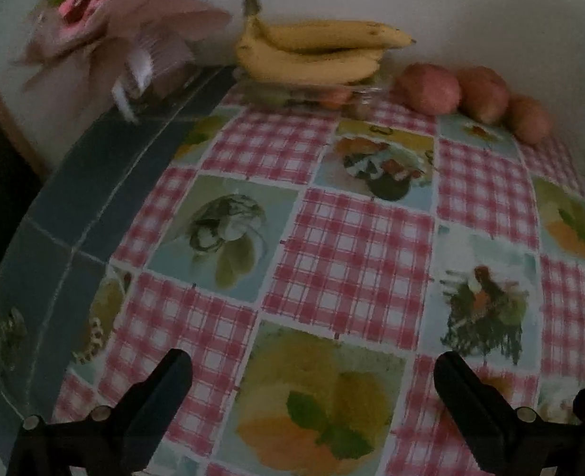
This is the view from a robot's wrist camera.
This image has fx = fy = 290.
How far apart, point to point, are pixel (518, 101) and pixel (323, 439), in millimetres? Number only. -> 455
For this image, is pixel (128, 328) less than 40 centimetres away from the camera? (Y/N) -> Y.
